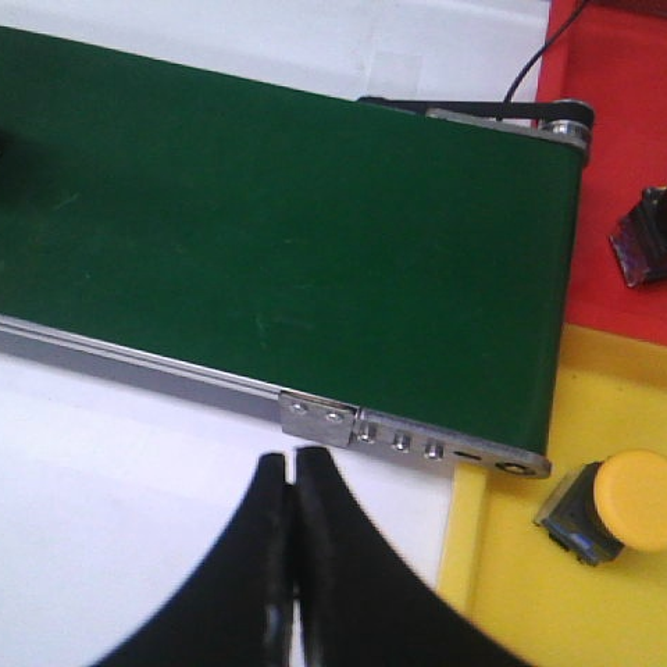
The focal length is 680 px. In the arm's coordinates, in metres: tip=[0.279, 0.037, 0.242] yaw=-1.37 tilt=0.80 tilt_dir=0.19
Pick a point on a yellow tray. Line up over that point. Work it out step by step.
Yellow tray: at (659, 610)
Where the gripper would land: (304, 592)
Error right in the picture ≈ 0.161 m
Error up in the picture ≈ -0.009 m
Picture right, in the arm's axes = (cos(yaw), sin(yaw)) = (cos(-1.37), sin(-1.37)) = (0.199, -0.980)
Picture up, in the arm's axes = (-sin(yaw), cos(yaw)) = (0.980, 0.199)
Move = error right · picture right + error up · picture up = 0.161 · (0.199, -0.980) + (-0.009) · (0.980, 0.199) = (0.023, -0.160) m
Goal = tip + move = (0.279, 0.037) + (0.023, -0.160) = (0.302, -0.123) m
Length of the move = √(0.023² + (-0.160)²) = 0.162 m
Lined up to begin with (within 0.02 m)? 0.162 ≥ 0.02, so no
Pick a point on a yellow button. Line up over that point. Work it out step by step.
Yellow button: at (644, 493)
Where the gripper would land: (304, 592)
Error right in the picture ≈ 0.129 m
Error up in the picture ≈ 0.029 m
Picture right, in the arm's axes = (cos(yaw), sin(yaw)) = (cos(-1.37), sin(-1.37)) = (0.199, -0.980)
Picture up, in the arm's axes = (-sin(yaw), cos(yaw)) = (0.980, 0.199)
Move = error right · picture right + error up · picture up = 0.129 · (0.199, -0.980) + 0.029 · (0.980, 0.199) = (0.054, -0.121) m
Goal = tip + move = (0.279, 0.037) + (0.054, -0.121) = (0.333, -0.084) m
Length of the move = √(0.054² + (-0.121)²) = 0.133 m
Lined up to begin with (within 0.02 m)? 0.133 ≥ 0.02, so no
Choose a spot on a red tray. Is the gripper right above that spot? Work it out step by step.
Red tray: at (659, 77)
Where the gripper would land: (304, 592)
Error right in the picture ≈ 0.227 m
Error up in the picture ≈ 0.294 m
Picture right, in the arm's axes = (cos(yaw), sin(yaw)) = (cos(-1.37), sin(-1.37)) = (0.199, -0.980)
Picture up, in the arm's axes = (-sin(yaw), cos(yaw)) = (0.980, 0.199)
Move = error right · picture right + error up · picture up = 0.227 · (0.199, -0.980) + 0.294 · (0.980, 0.199) = (0.333, -0.164) m
Goal = tip + move = (0.279, 0.037) + (0.333, -0.164) = (0.612, -0.127) m
Length of the move = √(0.333² + (-0.164)²) = 0.371 m
Lined up (within 0.02 m)? 0.371 ≥ 0.02, so no
